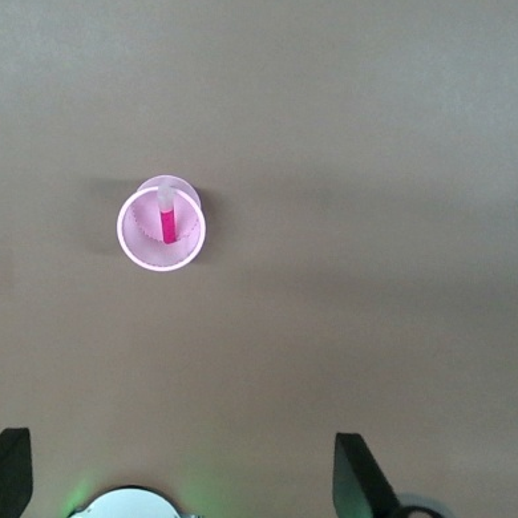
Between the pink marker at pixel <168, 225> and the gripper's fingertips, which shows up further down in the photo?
the gripper's fingertips

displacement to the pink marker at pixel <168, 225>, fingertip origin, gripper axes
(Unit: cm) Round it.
left 4, up 7, forward 42

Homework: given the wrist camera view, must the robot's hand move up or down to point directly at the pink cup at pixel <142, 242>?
up

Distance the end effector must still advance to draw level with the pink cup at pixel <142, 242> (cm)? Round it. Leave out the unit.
44

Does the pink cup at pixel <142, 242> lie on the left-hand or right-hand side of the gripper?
left

